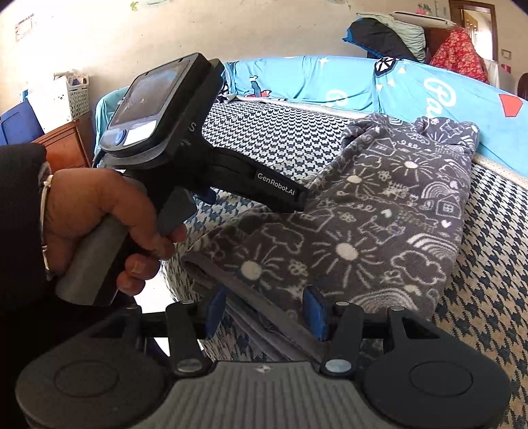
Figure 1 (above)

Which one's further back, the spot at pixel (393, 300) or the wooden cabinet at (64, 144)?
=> The wooden cabinet at (64, 144).
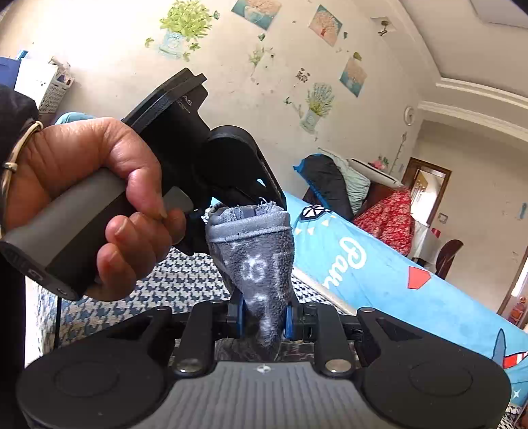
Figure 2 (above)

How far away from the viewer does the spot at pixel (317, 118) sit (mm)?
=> 1984 mm.
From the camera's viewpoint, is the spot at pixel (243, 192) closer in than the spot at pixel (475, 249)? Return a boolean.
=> True
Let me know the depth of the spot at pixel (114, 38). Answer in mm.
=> 1007 mm.
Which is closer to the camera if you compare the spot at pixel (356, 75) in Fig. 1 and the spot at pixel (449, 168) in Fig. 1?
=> The spot at pixel (449, 168) in Fig. 1.
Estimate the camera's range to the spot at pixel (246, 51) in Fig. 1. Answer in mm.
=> 1334 mm.
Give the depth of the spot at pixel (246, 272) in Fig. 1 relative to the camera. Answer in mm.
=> 187 mm.
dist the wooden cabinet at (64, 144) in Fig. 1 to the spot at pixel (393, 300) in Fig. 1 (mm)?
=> 1267 mm.
